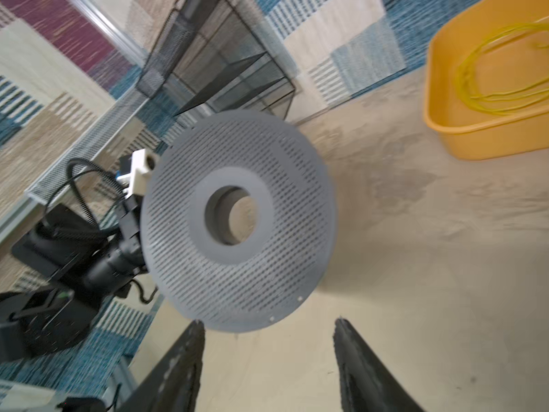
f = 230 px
Query: Check which of pixel [277, 255] and pixel [133, 388] is farther from the camera.
Result: Pixel [133, 388]
Query: Which would the camera see as farther away: pixel [310, 190] or pixel [498, 53]?
Result: Pixel [498, 53]
Query: the camera and pixel [236, 153] more than 9cm apart? (yes/no)
Result: Yes
Query: For this image, determine the depth of pixel [86, 283]. [cm]
Result: 28.8cm
Query: Along the viewing direction, how far away is pixel [289, 332] in cm?
Result: 33.4cm
Query: So how far is pixel [133, 388] from pixel [310, 190] in cm?
Result: 62.3cm
